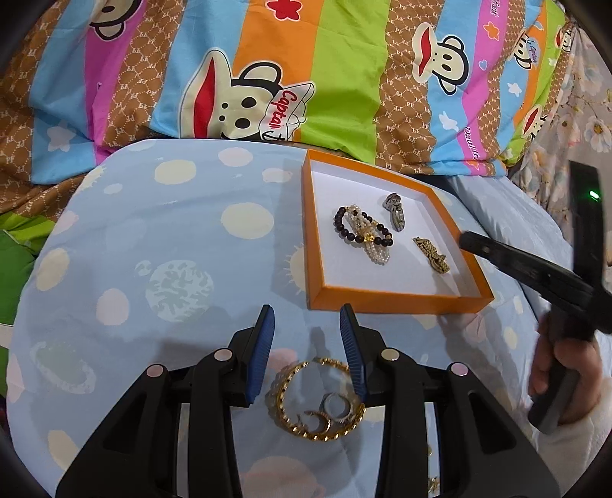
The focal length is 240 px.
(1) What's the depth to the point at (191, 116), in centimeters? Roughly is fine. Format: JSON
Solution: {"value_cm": 29}
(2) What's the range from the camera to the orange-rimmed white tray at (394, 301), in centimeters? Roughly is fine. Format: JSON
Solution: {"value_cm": 17}
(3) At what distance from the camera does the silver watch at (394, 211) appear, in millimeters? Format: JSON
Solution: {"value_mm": 281}
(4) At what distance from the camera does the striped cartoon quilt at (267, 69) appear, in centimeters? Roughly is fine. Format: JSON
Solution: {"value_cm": 29}
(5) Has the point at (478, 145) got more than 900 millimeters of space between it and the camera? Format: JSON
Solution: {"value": false}
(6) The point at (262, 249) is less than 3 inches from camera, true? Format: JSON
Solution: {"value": false}
